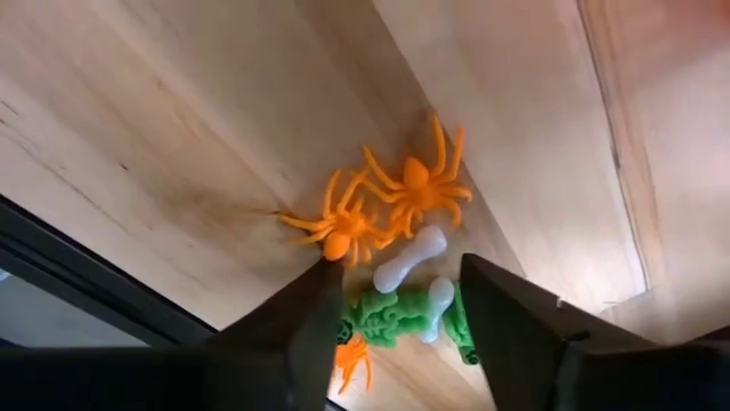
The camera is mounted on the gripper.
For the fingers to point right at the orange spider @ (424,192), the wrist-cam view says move up.
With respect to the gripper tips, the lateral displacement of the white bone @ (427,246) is 5 mm to the right.
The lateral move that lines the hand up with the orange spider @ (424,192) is 3 mm to the right.
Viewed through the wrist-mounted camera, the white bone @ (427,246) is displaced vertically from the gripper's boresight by 8 mm up.
